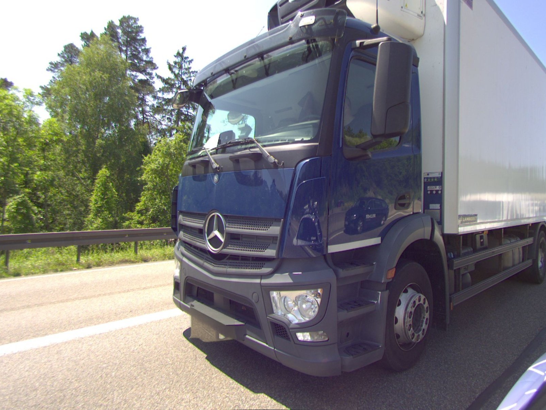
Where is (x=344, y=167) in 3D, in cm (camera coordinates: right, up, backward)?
(54, 27, -253)

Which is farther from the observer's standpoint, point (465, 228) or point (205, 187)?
point (465, 228)

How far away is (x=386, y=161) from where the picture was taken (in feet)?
9.37

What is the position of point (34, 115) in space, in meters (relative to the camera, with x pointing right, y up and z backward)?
(-12.45, 4.47, -17.48)

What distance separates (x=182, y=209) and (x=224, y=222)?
0.89 metres

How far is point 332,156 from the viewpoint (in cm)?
250

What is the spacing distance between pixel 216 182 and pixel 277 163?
836mm

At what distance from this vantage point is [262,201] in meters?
2.77

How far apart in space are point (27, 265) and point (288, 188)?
7568mm

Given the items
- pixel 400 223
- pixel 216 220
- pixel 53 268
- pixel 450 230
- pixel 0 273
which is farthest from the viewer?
pixel 53 268

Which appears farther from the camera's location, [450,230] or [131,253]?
[131,253]

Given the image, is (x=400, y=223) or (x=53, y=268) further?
(x=53, y=268)

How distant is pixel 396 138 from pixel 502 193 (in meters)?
2.40

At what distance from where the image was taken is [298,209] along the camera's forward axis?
249cm

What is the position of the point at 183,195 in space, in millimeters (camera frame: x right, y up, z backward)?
(-1043, 108, -3947)

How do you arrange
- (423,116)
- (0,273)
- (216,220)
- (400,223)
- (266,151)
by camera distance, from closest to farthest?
(266,151) → (400,223) → (216,220) → (423,116) → (0,273)

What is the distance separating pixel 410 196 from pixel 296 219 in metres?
1.39

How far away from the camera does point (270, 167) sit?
8.93 ft

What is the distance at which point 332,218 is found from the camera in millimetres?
2437

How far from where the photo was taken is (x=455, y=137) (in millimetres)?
3555

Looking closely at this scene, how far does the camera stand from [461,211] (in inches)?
140

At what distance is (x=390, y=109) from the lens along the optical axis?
2450mm

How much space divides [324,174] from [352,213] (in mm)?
365
